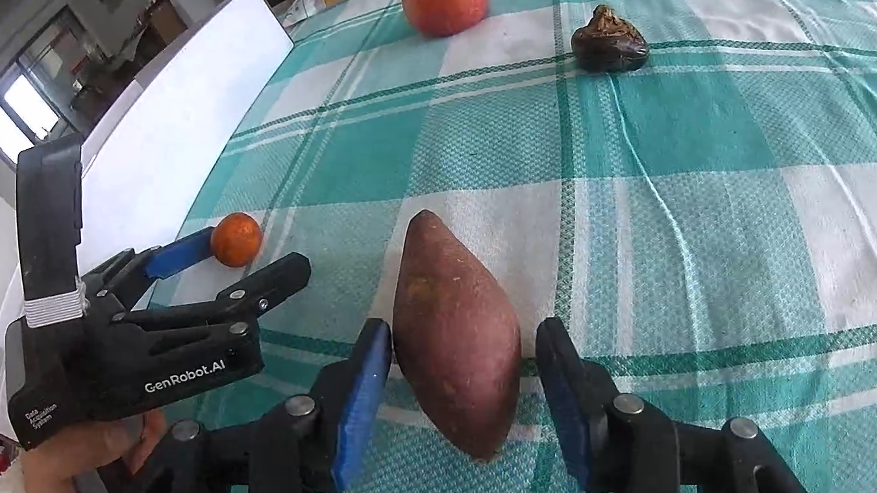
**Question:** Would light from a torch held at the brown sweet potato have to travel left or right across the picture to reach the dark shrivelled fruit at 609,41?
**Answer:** Right.

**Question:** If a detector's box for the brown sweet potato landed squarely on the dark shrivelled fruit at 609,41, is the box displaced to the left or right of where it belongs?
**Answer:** Right.

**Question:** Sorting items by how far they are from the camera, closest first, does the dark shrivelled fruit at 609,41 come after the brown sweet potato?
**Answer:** Yes.

